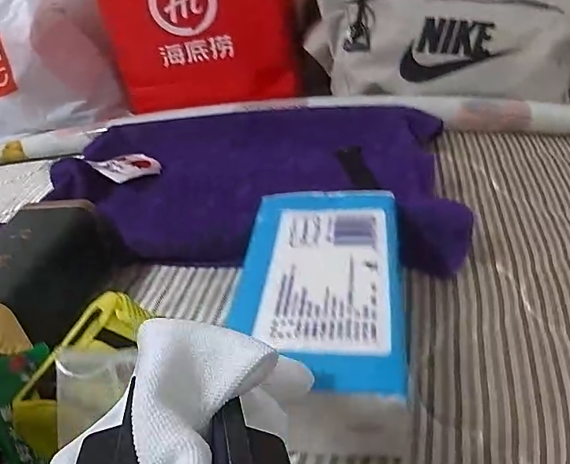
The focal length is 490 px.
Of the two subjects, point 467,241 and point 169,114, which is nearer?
point 467,241

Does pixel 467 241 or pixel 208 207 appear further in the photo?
pixel 208 207

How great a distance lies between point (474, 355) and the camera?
275 millimetres

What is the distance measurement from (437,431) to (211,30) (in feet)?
1.654

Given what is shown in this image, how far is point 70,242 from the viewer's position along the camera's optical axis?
0.328 metres

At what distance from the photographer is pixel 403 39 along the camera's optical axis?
0.504 metres

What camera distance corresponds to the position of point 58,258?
31.4 centimetres

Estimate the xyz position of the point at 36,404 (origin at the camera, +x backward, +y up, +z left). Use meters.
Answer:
(-0.213, -0.088, 0.124)

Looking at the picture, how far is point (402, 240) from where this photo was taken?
331 mm

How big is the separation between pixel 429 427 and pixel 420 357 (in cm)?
4.9

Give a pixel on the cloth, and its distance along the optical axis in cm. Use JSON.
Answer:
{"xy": [197, 410], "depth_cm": 9.5}

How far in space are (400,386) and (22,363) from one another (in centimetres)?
20.1

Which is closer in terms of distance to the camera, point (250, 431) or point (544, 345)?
point (250, 431)

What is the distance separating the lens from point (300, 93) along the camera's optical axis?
2.000 feet

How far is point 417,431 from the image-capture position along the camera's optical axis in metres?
0.237

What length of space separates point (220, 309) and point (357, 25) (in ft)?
1.232

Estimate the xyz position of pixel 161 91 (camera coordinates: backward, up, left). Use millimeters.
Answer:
(-618, 190, 159)

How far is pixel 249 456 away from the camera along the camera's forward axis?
83 mm
